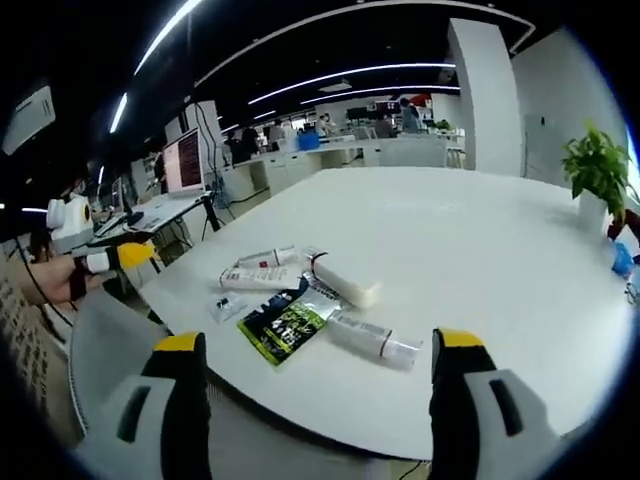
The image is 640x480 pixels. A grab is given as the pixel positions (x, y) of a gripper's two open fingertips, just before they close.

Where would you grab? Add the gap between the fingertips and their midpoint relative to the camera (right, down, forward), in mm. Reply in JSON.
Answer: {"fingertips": [[366, 367], [384, 324]], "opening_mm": 66, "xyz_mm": [70, 127, 223]}

